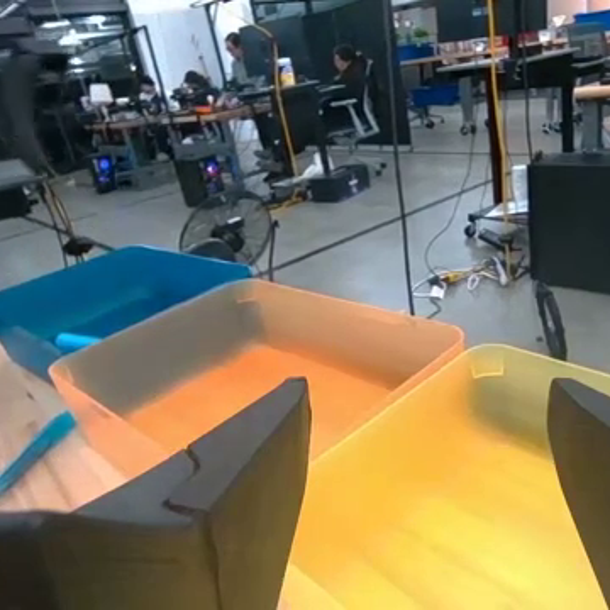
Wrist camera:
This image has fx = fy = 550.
### The translucent yellow plastic tray at (438, 527) would vanish from the frame earliest under a pan in which direction, right or left? Return JSON.
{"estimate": "left"}

### Which side of the blue marker at (60, 426) would you tap to send it away from the middle of the picture, left or right? Return JSON.
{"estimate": "right"}

### If you stood in front of the camera, facing it, which way, right or left, would you turn your head to look straight at the translucent yellow plastic tray at (438, 527)? Return JSON.
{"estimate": "left"}

### If the two vertical halves of the frame changed places, would the blue marker at (60, 426) be found to the right of the centre line? Return JSON.
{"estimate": "yes"}

